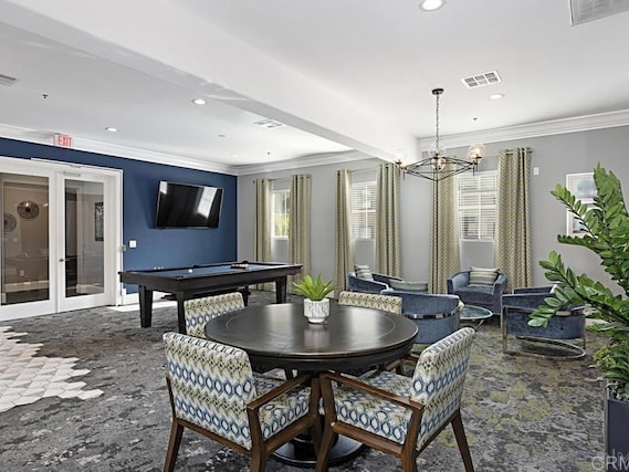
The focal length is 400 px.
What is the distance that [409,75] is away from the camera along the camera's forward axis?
4197 mm

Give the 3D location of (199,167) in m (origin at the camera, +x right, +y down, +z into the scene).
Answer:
(-2.59, -1.54, 8.92)

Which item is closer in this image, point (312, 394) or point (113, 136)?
point (312, 394)

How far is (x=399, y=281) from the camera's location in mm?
6147

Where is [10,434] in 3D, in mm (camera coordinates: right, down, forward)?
(-2073, 1356, 2669)

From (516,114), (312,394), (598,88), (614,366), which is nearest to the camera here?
(614,366)

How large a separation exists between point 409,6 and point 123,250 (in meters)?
6.57

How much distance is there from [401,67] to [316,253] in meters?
5.09

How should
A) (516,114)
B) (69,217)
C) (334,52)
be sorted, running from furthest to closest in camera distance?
1. (69,217)
2. (516,114)
3. (334,52)

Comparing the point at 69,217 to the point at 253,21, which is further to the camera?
the point at 69,217

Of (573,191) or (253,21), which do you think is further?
(573,191)

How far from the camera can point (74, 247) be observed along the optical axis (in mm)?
6873

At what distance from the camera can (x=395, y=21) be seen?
3106 millimetres

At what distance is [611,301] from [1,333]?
261 inches

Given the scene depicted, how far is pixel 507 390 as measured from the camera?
3499 mm

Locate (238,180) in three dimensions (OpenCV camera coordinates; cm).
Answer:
(-192, -139, 996)

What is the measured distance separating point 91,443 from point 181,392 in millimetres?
1087

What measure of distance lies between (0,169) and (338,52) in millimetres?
5521

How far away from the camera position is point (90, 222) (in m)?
7.13

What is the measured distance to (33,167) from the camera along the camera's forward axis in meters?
6.32

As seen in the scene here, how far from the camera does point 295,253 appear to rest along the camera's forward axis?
28.8 feet

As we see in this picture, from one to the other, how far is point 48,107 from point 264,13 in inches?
143

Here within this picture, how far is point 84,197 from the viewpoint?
7.05 meters
